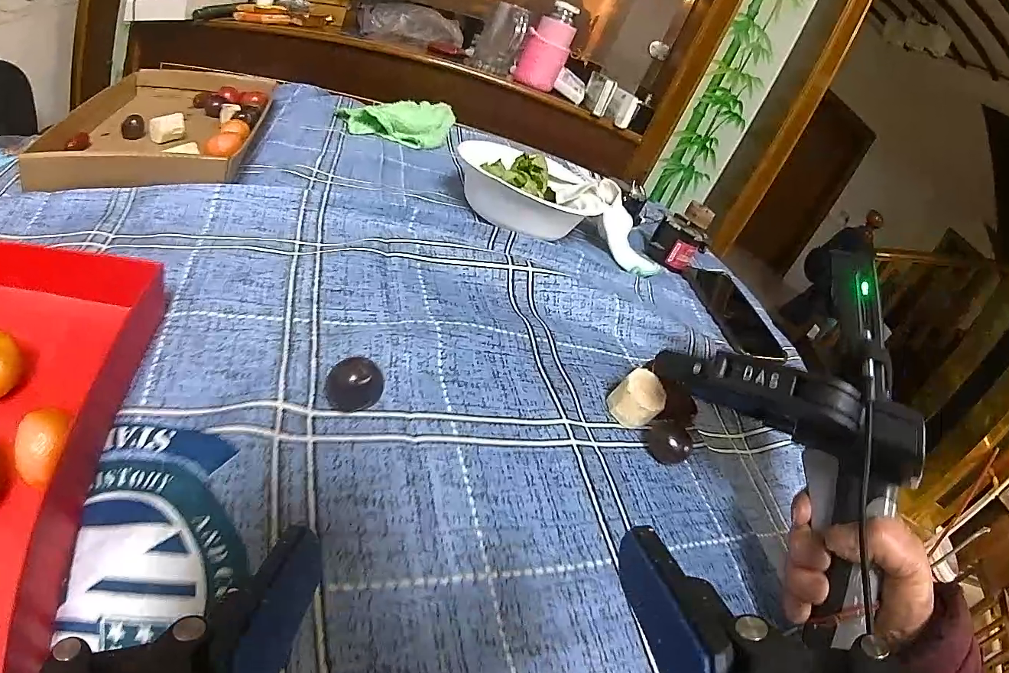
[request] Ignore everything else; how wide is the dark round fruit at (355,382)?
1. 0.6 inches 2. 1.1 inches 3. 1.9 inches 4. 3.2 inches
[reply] 2.
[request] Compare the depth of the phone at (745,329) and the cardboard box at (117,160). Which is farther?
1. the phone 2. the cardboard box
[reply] 1.
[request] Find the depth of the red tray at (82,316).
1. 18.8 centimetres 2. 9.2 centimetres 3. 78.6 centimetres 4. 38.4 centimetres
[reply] 1.
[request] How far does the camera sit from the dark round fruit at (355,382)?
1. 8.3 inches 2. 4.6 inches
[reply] 1.
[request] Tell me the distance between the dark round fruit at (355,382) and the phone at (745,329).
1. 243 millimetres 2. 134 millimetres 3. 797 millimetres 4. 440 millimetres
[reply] 4.
